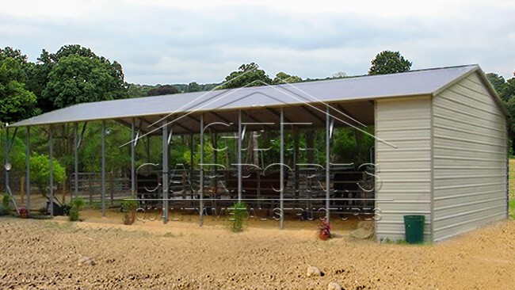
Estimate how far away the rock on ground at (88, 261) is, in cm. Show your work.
Edge pixels: (77, 261), (95, 262)
Real span ≈ 25.6 cm
Span in pixels = √((95 − 77)² + (262 − 261)²) = 18 px
Focal length ≈ 550 px
Depth = focal length × real span / span in pixels = 550 × 25.6 / 18 = 782.2 cm
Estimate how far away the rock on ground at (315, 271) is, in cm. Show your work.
Edge pixels: (306, 272), (323, 272)
Real span ≈ 20.9 cm
Span in pixels = 323 − 306 = 17 px
Depth = focal length × real span / span in pixels = 550 × 20.9 / 17 = 676.2 cm
